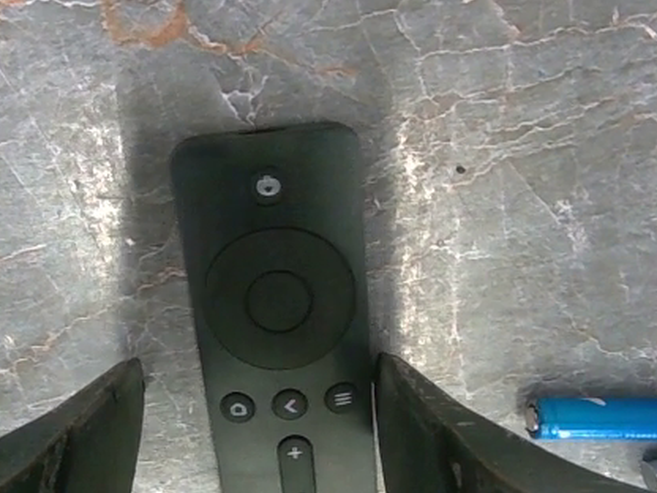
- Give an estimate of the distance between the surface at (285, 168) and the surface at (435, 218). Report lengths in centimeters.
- 3.9cm
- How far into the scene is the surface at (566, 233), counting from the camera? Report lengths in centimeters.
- 14.6cm from the camera.
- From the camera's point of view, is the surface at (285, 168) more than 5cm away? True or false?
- true
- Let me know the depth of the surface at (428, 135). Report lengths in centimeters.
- 13.6cm.
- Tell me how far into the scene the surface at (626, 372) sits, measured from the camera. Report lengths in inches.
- 6.2in, roughly.
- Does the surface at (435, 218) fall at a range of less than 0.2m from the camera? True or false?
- true
